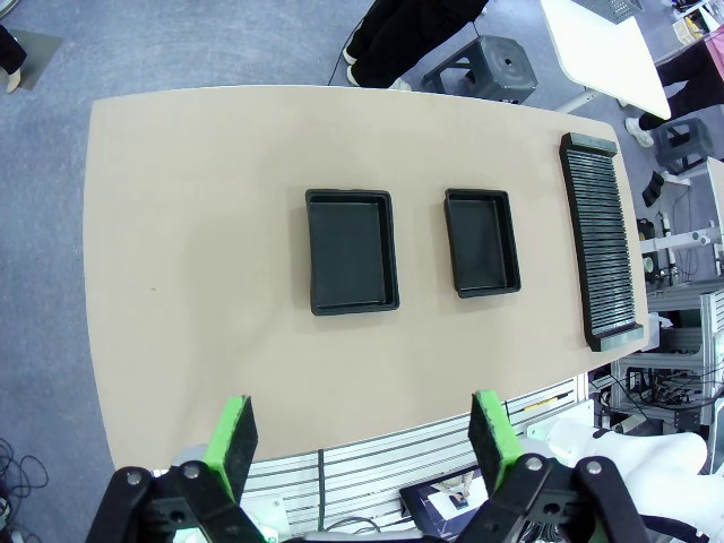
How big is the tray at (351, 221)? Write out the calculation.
Physical size ~ 18.9 cm
Edges: (349, 190), (355, 312)
Size in pixels = sqrt((355 - 349)**2 + (312 - 190)**2) = 122 px
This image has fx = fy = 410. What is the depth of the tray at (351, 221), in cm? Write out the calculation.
Distance from the camera = focal length * physical size / size in pixels = 410 * 18.9 / 122 = 63.5 cm
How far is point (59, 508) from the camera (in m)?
1.084
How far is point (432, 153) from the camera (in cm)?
71.0
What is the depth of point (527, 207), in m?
0.769
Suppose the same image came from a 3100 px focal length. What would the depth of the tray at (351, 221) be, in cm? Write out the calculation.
Distance from the camera = focal length * physical size / size in pixels = 3100 * 18.9 / 122 = 480.2 cm
